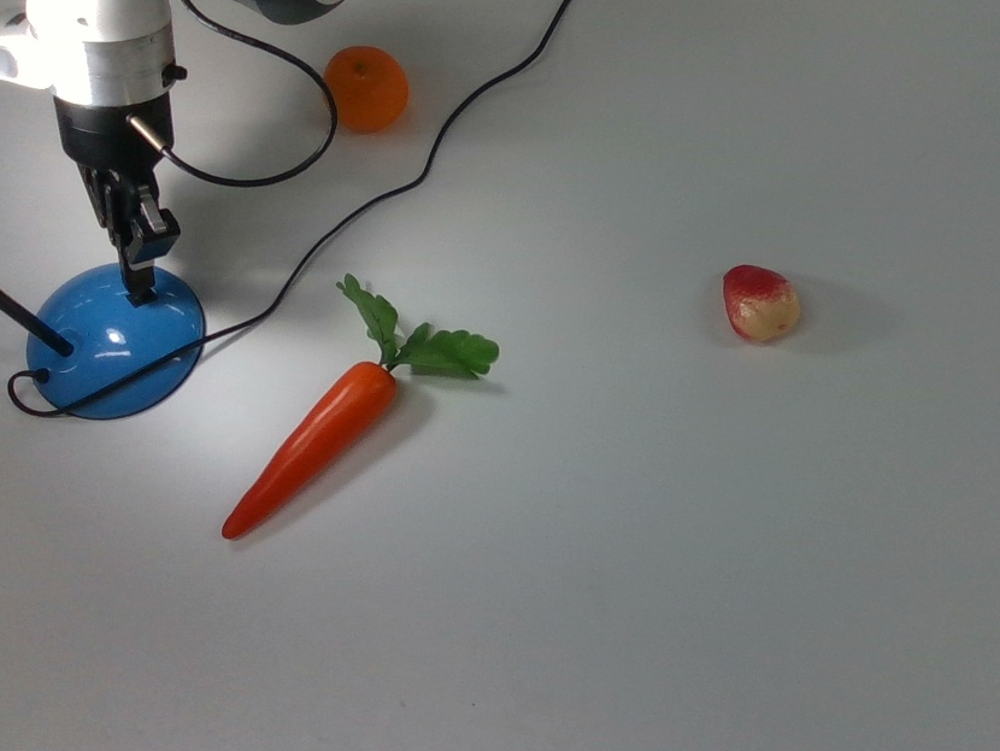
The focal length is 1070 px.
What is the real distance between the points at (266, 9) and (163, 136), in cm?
12.8
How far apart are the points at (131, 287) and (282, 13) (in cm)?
27.3
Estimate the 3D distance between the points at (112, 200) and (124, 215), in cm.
1.6
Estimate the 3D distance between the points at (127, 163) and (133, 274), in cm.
12.4
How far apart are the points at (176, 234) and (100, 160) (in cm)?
7.1
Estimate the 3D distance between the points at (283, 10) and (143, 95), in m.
0.11
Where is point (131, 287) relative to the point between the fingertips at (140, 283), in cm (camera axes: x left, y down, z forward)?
0.2, 0.3, -1.1
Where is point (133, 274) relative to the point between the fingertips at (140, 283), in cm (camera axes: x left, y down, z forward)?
-0.3, -0.7, -1.9
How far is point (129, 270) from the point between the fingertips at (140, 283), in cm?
2.3
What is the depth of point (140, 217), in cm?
79.6
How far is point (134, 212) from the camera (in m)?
0.79
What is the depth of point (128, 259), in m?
0.84
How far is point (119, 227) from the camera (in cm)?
80.3
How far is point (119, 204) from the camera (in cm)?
78.9
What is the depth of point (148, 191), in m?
0.78
